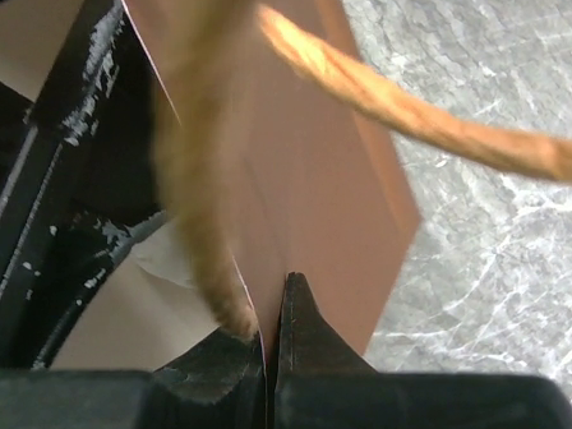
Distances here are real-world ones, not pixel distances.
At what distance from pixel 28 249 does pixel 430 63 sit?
369 mm

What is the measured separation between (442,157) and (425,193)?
0.032 m

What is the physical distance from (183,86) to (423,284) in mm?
334

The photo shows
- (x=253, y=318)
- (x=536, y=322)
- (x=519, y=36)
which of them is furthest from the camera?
(x=536, y=322)

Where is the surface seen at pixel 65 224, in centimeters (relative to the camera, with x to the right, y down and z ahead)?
(-4.1, 0.2, 9.4)

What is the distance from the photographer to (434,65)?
39.3cm

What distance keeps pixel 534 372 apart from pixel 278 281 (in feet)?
1.326

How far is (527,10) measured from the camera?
405 mm

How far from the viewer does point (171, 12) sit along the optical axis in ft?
0.375

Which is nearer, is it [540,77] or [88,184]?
[88,184]

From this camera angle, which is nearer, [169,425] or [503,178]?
[169,425]

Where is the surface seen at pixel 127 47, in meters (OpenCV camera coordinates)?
(-0.034, -0.035, 0.107)

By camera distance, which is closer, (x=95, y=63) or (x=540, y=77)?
(x=95, y=63)

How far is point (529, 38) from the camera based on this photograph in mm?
408

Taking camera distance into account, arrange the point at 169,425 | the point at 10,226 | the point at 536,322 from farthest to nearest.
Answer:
1. the point at 536,322
2. the point at 10,226
3. the point at 169,425

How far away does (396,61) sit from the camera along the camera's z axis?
38.6cm

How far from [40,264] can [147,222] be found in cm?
3.4

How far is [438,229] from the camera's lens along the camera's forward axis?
407 millimetres

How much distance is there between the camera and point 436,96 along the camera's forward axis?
396 millimetres

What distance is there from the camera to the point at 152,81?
0.117 m

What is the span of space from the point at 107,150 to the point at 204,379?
0.193 ft

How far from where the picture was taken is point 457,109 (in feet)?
1.315

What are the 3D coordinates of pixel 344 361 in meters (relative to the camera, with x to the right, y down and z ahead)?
(0.010, 0.024, 0.082)
